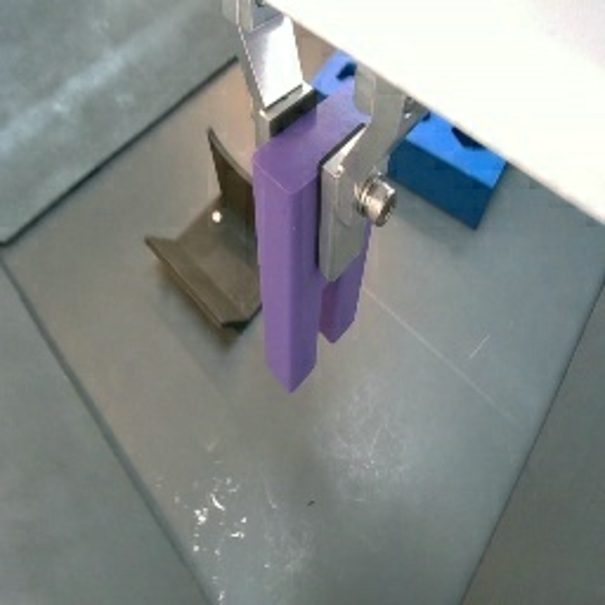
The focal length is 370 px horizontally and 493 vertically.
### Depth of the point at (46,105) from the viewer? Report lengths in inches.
About 17.7 inches.

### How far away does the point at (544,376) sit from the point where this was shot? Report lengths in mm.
It's roughly 335 millimetres from the lens.

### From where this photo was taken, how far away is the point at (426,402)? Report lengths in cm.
Looks like 33.1 centimetres.

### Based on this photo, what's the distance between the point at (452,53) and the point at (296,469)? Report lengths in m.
0.287 metres

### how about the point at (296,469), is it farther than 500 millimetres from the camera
No.

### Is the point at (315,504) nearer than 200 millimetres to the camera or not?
No.

